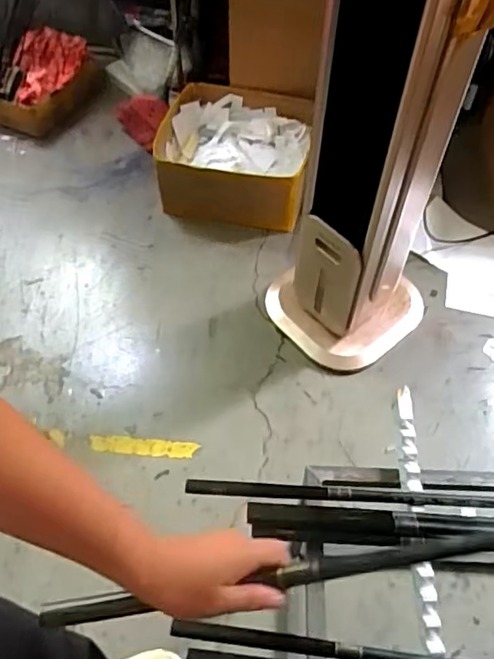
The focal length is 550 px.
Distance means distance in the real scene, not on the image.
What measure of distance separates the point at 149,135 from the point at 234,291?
66.1 centimetres

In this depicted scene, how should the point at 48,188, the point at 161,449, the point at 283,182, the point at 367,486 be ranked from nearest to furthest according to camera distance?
the point at 367,486, the point at 161,449, the point at 283,182, the point at 48,188

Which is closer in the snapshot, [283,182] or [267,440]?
[267,440]

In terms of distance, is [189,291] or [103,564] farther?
[189,291]

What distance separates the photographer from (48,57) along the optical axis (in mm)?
1918

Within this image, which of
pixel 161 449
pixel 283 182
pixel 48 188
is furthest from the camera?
pixel 48 188

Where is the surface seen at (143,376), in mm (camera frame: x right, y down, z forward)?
(-260, 117, 1422)

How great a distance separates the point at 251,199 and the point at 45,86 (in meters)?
0.863

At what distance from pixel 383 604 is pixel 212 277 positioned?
941 millimetres

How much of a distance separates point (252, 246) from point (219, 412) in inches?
22.00

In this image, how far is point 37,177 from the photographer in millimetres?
1801

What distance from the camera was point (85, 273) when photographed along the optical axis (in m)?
1.606

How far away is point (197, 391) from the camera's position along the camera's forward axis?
138.4 cm

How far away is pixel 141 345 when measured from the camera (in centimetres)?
146.9

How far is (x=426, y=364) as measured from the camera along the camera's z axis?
1.419m

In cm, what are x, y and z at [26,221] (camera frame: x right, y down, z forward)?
(-66.3, -33.0, 170.9)

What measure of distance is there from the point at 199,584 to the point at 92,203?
1.529m

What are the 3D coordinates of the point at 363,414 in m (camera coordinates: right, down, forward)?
(0.286, 0.205, 1.329)

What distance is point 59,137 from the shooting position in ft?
6.241

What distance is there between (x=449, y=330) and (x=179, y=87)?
115.7 centimetres

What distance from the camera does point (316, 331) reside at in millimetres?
1460

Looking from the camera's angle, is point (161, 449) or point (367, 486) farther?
point (161, 449)

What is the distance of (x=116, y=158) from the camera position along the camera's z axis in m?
1.844
